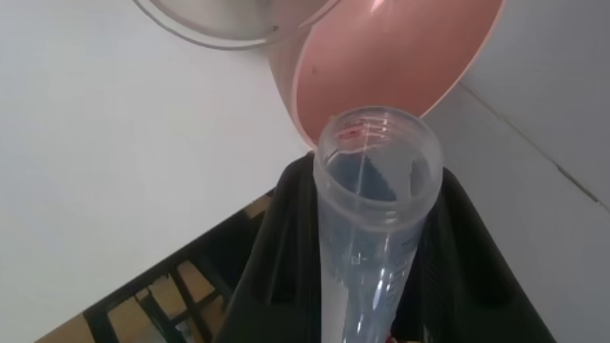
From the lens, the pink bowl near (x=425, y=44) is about 29 cm away.
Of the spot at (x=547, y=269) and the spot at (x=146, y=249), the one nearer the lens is the spot at (x=146, y=249).
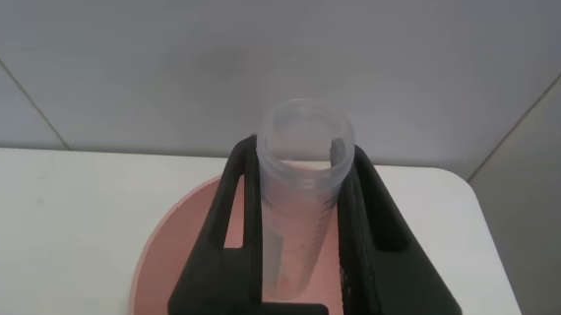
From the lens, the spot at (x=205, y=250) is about 8 cm away.
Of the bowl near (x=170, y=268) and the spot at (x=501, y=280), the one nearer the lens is the bowl near (x=170, y=268).
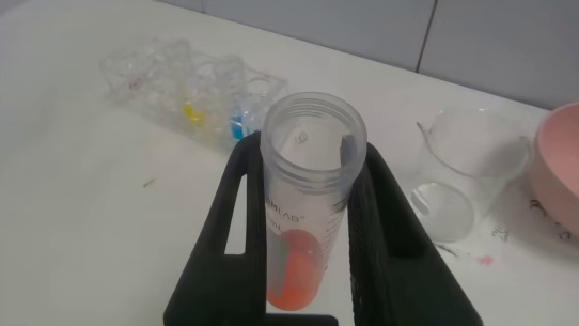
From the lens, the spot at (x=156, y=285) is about 32 cm away.
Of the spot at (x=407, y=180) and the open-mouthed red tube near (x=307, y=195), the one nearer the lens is the open-mouthed red tube near (x=307, y=195).
